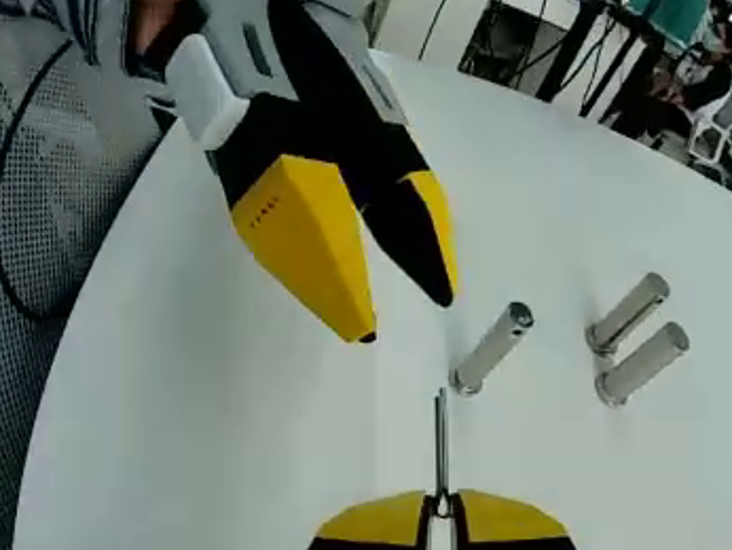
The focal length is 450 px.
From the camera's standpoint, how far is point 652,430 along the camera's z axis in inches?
9.04

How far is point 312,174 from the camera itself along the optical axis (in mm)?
109

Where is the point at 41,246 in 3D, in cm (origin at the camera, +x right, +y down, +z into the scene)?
(-18.6, -1.8, 20.6)

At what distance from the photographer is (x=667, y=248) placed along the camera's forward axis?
0.376 meters

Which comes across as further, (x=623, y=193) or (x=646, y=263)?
(x=623, y=193)

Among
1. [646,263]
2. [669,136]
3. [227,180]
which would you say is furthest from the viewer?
[669,136]

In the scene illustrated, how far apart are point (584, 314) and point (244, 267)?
0.223 m

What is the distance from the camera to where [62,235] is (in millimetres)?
221

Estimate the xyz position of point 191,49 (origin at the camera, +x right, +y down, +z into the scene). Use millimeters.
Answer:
(-50, -63, 107)

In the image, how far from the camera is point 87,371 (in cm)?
17.8

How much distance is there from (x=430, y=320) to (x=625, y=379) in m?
0.122

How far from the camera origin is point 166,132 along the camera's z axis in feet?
0.980

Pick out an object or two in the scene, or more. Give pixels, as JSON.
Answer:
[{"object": "cotter pin", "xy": [441, 451]}]

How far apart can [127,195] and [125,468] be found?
186mm

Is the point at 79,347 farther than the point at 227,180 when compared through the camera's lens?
Yes

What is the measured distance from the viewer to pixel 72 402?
166 mm

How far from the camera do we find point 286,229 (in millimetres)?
108

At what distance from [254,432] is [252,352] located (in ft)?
0.132
